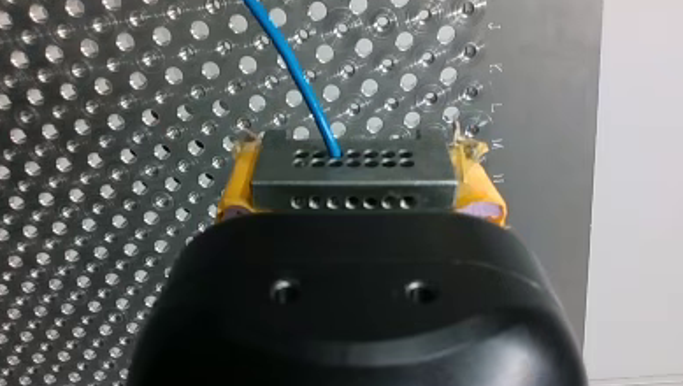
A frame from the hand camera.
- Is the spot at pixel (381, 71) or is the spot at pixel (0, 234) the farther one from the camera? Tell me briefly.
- Looks like the spot at pixel (0, 234).
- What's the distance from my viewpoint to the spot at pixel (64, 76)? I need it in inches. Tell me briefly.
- Its depth is about 11.1 inches.
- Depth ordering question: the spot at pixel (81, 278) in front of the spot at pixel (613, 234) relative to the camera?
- Yes.
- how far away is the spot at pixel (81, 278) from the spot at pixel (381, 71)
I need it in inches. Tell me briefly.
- Around 9.3 inches.
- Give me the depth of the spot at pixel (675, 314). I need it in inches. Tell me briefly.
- Estimated at 44.8 inches.
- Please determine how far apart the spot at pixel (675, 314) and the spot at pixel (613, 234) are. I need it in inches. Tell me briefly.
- My estimate is 10.3 inches.
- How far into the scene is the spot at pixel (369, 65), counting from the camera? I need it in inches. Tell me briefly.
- Roughly 10.6 inches from the viewpoint.
